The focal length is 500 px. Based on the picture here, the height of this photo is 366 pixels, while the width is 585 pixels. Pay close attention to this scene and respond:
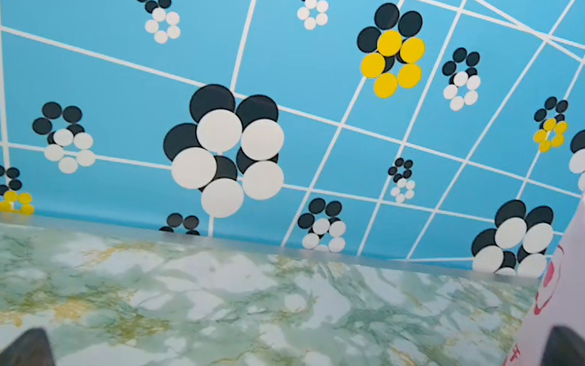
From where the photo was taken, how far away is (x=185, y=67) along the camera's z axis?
0.563 metres

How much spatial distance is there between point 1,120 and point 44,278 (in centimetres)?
16.7

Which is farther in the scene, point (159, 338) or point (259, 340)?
point (259, 340)

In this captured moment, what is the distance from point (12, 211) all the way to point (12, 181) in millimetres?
37

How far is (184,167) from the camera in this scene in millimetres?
633

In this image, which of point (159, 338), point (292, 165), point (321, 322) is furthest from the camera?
point (292, 165)

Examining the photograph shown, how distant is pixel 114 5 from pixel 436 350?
52.6cm

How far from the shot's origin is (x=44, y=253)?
0.554 meters

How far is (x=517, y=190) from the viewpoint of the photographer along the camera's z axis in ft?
2.573

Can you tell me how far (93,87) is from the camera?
1.806 feet

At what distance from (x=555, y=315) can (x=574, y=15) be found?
1.461 feet

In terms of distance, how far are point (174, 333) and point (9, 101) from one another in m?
0.290

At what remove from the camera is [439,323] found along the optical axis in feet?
2.248

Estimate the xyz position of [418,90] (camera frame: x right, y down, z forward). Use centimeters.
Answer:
(16.8, -11.8, 65.0)

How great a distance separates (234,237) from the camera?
705 mm

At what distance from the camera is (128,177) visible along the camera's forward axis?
621 millimetres

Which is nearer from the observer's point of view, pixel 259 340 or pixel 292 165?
pixel 259 340

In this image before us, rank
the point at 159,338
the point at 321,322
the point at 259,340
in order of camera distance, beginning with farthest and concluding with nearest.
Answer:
1. the point at 321,322
2. the point at 259,340
3. the point at 159,338

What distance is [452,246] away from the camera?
2.663ft

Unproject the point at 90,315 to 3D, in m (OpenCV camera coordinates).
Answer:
(-0.194, 0.113, 0.518)

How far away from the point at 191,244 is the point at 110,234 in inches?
3.82

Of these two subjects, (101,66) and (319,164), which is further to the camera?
(319,164)

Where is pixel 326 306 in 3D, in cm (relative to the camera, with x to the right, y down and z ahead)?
(4.2, 13.0, 64.1)
